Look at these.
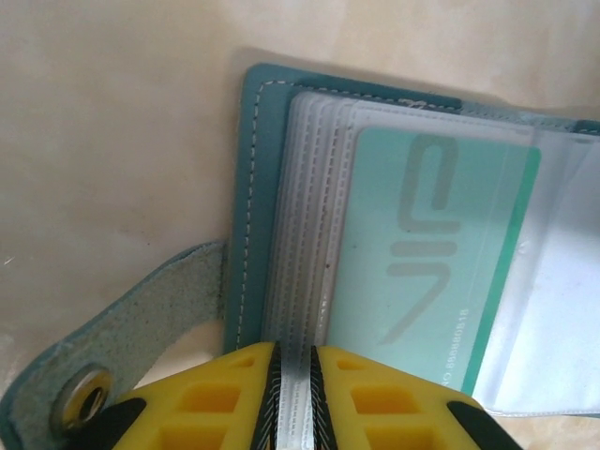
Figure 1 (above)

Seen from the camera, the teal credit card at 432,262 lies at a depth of 3.8 inches.
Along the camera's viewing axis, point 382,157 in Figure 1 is 3.3 inches out.
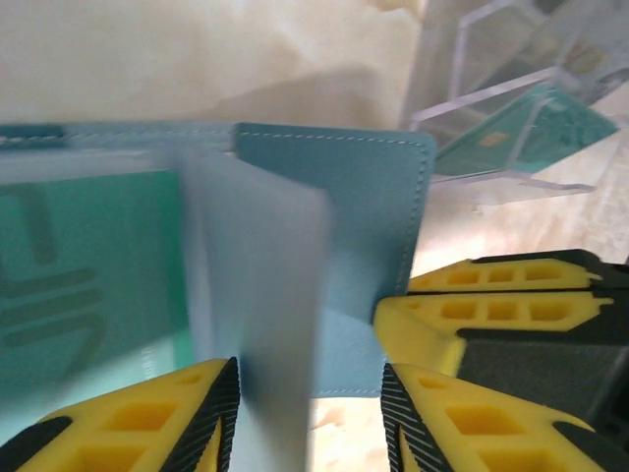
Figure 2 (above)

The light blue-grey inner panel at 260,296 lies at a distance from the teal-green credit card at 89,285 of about 1.8 inches.
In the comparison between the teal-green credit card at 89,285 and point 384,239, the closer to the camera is the teal-green credit card at 89,285.
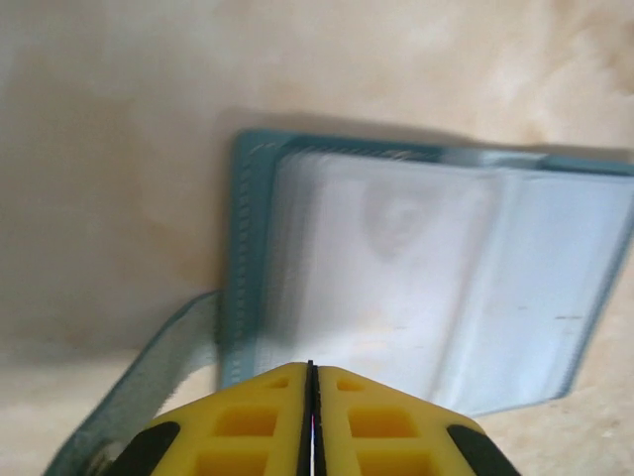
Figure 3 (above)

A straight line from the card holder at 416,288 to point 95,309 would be 3.3 inches long.
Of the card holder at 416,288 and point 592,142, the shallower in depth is the card holder at 416,288.
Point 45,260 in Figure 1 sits 3.1 inches from the camera.
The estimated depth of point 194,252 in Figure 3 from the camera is 3.7 inches.
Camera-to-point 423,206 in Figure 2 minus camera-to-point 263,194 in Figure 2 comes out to 1.8 inches.
